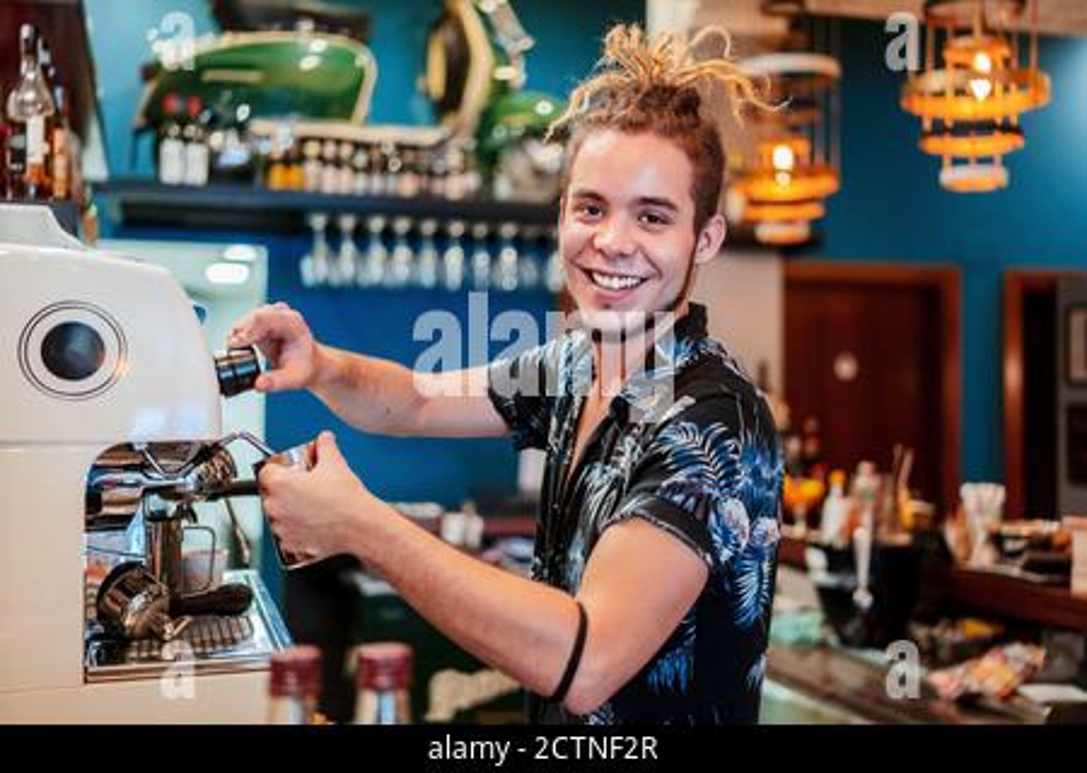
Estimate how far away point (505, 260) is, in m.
2.338
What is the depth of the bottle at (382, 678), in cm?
90.1
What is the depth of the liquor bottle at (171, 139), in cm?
196.3
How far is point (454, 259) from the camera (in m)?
2.838
